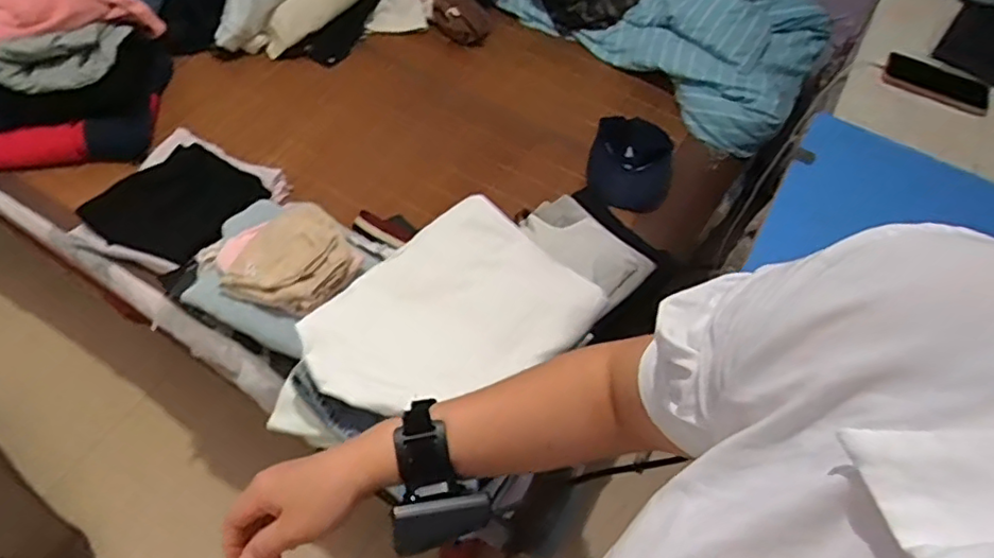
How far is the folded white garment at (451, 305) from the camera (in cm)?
69.6
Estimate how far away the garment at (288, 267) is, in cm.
88.2
